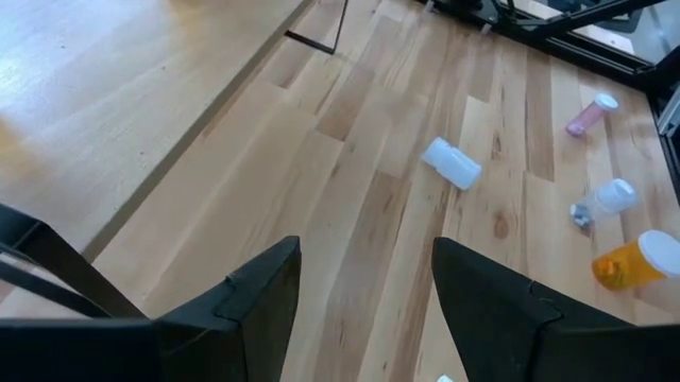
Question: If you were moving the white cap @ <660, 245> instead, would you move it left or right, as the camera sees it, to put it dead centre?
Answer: left

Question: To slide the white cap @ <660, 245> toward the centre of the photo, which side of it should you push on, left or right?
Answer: right

